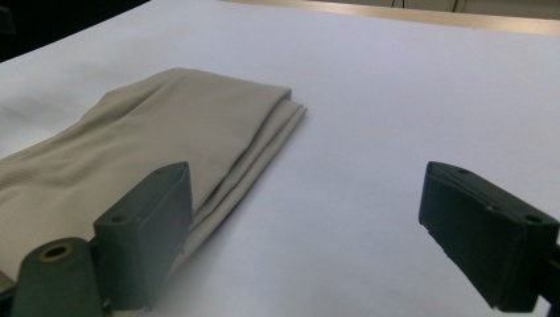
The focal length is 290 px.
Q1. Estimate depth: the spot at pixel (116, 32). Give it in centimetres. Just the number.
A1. 48.3

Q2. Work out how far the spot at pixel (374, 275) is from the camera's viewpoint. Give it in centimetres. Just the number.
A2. 15.4

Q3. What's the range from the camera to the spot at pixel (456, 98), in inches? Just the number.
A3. 9.7

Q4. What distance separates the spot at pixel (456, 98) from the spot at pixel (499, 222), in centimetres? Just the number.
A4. 21.9

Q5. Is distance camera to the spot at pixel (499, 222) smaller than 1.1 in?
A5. No.

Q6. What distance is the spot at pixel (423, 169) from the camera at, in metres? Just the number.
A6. 0.199

